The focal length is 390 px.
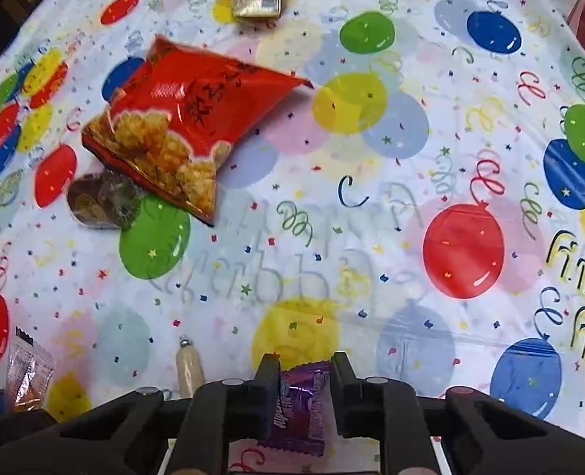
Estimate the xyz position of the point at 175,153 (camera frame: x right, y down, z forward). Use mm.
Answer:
(-57, -42, 181)

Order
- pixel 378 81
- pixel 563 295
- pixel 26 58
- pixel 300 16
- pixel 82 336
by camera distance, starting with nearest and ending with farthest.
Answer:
1. pixel 563 295
2. pixel 82 336
3. pixel 378 81
4. pixel 300 16
5. pixel 26 58

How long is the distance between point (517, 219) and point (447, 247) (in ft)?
0.14

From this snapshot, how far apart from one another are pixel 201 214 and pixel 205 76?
0.07 metres

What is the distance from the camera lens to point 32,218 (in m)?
0.23

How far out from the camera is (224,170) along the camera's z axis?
21.7cm

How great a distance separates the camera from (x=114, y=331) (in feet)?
0.63

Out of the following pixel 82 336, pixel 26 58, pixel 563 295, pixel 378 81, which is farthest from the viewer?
pixel 26 58

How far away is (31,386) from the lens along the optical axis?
0.421 ft

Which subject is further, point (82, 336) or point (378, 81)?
point (378, 81)

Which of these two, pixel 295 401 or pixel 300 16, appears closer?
pixel 295 401

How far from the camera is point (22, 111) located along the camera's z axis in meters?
0.27

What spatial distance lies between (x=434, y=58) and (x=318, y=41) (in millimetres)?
78

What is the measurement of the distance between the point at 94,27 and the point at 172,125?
22.9 cm

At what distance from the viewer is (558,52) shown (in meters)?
0.21

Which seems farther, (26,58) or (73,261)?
(26,58)

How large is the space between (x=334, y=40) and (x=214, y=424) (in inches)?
9.64

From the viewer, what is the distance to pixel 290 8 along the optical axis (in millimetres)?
259

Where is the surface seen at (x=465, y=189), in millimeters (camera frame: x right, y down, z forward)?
(91, -27, 193)

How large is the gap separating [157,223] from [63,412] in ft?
0.41

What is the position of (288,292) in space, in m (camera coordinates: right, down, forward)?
(-0.002, 0.027, 0.188)

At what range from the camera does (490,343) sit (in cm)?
16.5

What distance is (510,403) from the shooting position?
6.02 inches
